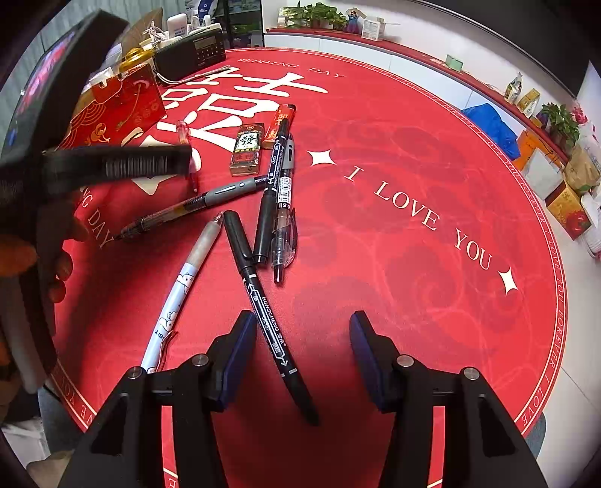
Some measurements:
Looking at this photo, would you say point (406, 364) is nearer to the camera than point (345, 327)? yes
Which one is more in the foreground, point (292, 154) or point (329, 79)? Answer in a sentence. Between point (292, 154) and point (329, 79), the one that comes first in depth is point (292, 154).
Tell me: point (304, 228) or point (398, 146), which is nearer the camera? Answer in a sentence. In this photo, of point (304, 228) and point (398, 146), the one closer to the camera is point (304, 228).
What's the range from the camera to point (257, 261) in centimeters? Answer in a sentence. The range from the camera to point (257, 261) is 13.7 cm.
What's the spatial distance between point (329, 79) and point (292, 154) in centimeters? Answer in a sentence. Between point (329, 79) and point (292, 154), the distance is 21.5 cm.
